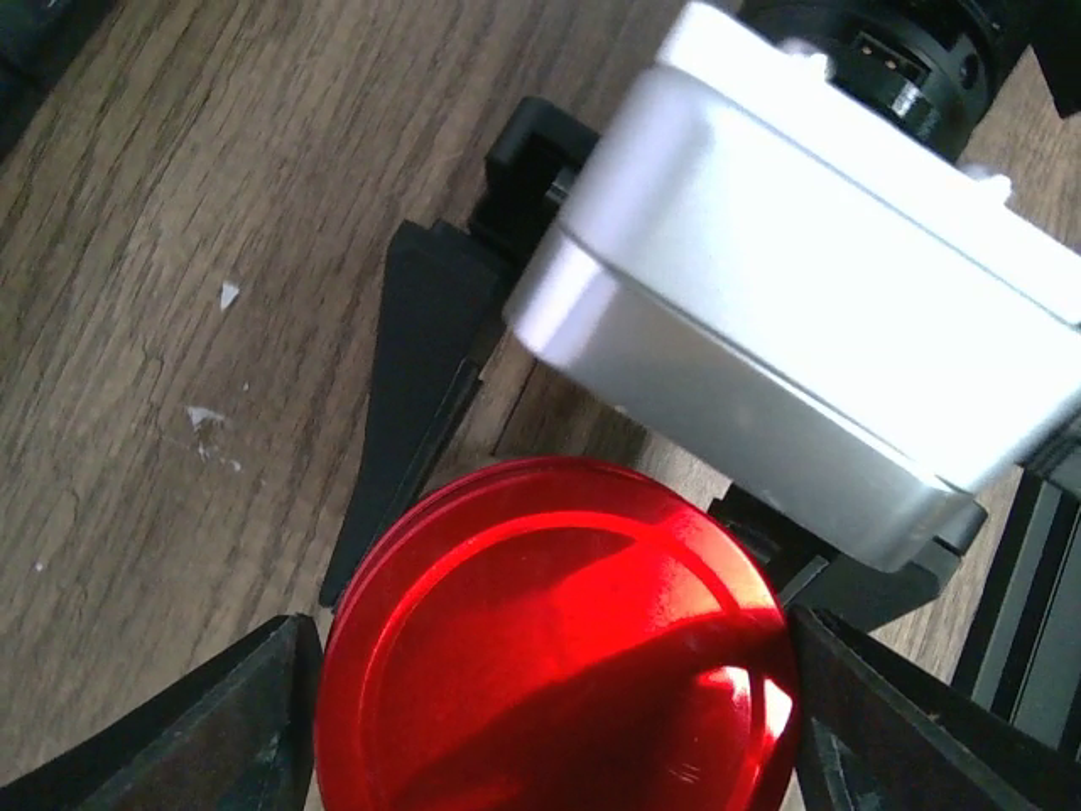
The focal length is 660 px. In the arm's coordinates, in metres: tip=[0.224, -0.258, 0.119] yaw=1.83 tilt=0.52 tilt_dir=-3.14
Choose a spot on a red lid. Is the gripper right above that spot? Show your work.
Red lid: pixel (558, 641)
Spot straight below the gripper: (551, 652)
Offset right in the image ~ -0.001 m
Offset up in the image ~ 0.004 m
Image right, in the arm's axes = (cos(yaw), sin(yaw)) = (cos(1.83), sin(1.83)) = (-0.256, 0.967)
Image up, in the arm's axes = (-sin(yaw), cos(yaw)) = (-0.967, -0.256)
Move = offset right * image right + offset up * image up = -0.001 * (-0.256, 0.967) + 0.004 * (-0.967, -0.256) = (-0.004, -0.002) m
Goal = tip + move = (0.224, -0.258) + (-0.004, -0.002) = (0.220, -0.260) m
Length of the move = sqrt((-0.004)**2 + (-0.002)**2) = 0.004 m
Lined up (within 0.02 m)? 0.004 < 0.02, so yes
